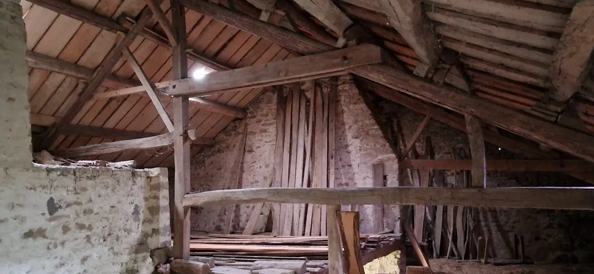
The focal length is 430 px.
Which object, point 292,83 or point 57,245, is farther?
point 292,83

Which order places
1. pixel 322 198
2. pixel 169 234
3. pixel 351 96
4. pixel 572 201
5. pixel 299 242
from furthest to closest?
pixel 351 96, pixel 299 242, pixel 169 234, pixel 322 198, pixel 572 201

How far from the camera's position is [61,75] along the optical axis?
17.7ft

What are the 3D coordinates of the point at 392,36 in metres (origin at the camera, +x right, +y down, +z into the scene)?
(0.91, -0.95, 4.30)

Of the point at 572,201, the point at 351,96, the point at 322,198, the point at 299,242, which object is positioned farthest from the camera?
the point at 351,96

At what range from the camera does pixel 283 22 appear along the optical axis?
517cm

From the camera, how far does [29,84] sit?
5.38m

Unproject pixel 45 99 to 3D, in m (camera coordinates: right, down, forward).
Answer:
(-3.39, -0.50, 5.53)

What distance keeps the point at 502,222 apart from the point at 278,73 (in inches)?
255

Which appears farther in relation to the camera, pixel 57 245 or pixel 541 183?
pixel 541 183

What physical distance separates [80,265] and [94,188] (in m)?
0.66

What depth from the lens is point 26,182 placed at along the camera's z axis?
10.1 ft

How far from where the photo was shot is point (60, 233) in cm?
327

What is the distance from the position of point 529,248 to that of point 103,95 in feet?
26.4

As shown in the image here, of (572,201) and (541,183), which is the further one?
(541,183)

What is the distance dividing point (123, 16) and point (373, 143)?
4.38 metres

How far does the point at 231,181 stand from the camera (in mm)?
8307

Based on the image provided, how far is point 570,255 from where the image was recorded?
8153mm

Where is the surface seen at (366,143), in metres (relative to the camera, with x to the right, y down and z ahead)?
(1.17, 0.13, 7.49)

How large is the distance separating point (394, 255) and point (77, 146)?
5876 millimetres

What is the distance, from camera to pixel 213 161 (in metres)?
8.75

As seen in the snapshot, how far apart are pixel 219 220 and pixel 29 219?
5.30 m

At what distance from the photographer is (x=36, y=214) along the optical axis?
10.2 feet
